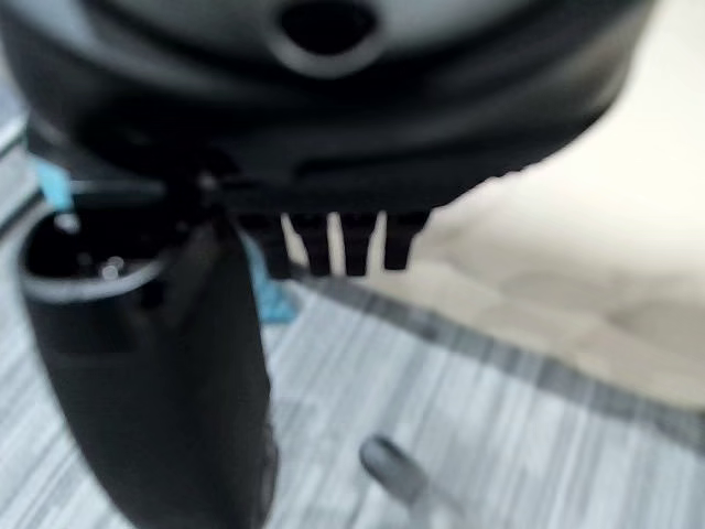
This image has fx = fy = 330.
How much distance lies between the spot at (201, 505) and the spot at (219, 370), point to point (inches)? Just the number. 1.3
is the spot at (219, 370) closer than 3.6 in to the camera yes
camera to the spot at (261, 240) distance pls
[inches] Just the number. 4.5
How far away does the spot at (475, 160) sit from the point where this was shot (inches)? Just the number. 2.3
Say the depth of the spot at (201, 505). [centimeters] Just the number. 7.6
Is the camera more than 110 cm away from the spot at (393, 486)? no
